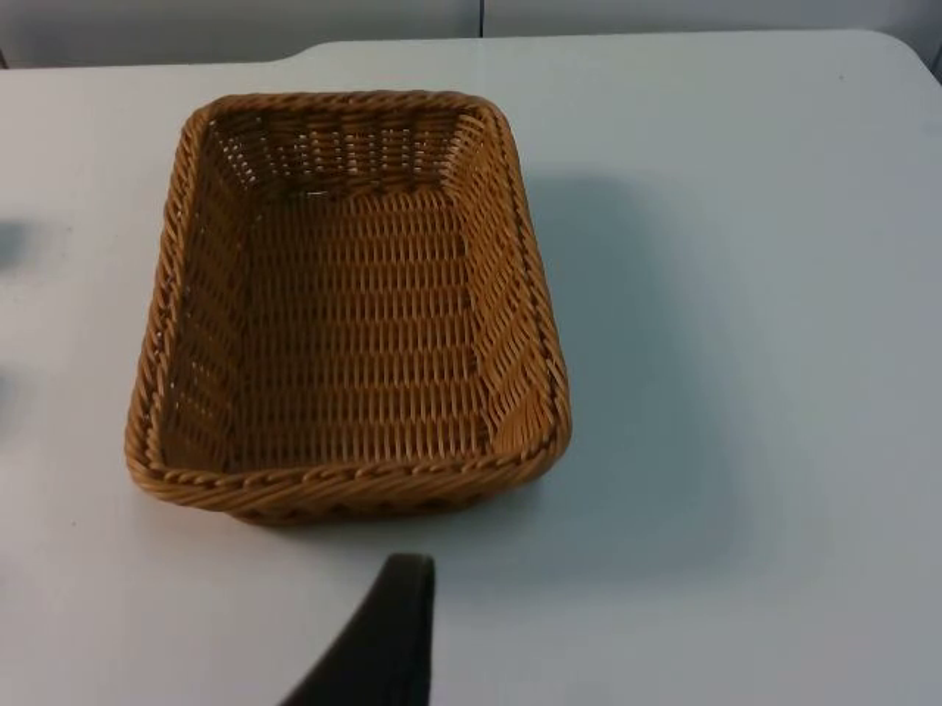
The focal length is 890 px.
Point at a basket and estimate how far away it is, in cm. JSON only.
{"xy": [351, 356], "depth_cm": 50.2}
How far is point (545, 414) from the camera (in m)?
0.40
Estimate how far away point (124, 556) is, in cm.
42.8
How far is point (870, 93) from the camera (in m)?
0.69
